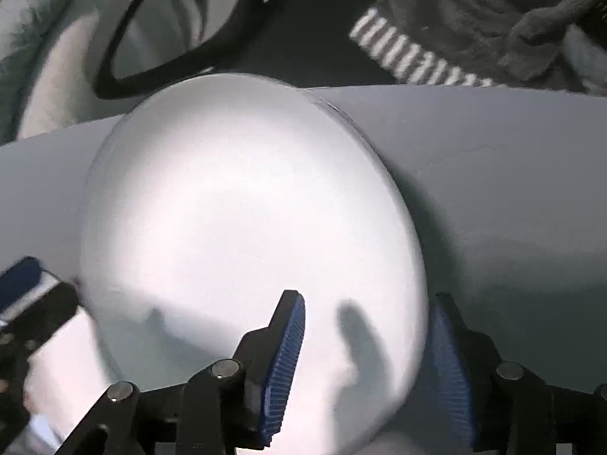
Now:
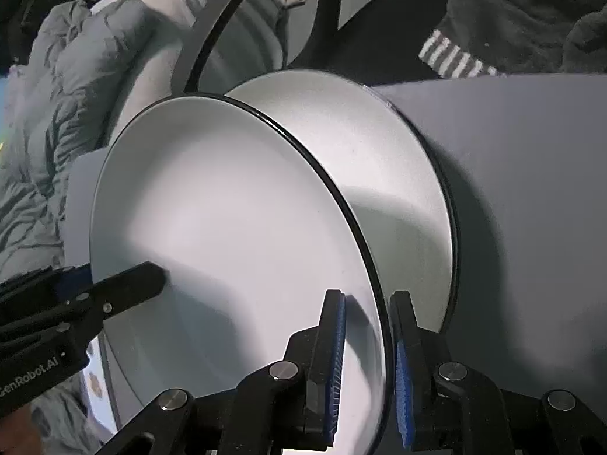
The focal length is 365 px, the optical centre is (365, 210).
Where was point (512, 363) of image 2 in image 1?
hidden
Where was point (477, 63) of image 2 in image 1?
[414, 46]
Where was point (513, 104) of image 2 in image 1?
[475, 117]
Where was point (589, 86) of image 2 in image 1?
[557, 103]
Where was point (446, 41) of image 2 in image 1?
[382, 21]
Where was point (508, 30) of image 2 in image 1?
[449, 14]
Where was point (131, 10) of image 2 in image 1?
out of view
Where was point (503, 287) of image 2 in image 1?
[457, 310]
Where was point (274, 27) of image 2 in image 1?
out of view
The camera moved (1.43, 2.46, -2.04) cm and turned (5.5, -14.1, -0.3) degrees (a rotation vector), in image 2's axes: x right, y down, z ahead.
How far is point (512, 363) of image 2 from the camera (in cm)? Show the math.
In image 1: hidden, so can't triangulate
Depth by eye ~ 15.6 cm
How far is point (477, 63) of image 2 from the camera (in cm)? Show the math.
In image 1: (414, 46)
Lens distortion: too large to triangulate
Depth by eye ~ 38.3 cm
